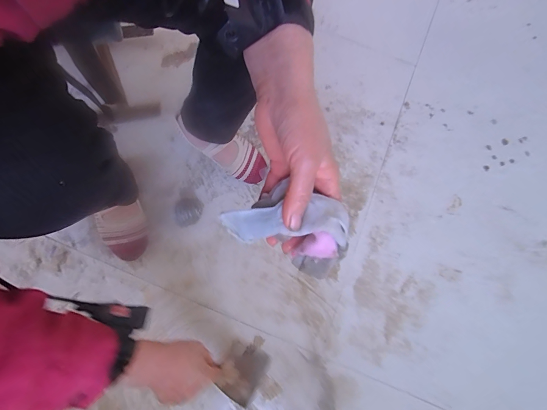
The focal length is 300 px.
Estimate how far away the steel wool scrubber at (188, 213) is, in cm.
64.5
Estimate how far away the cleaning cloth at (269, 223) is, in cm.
25.7
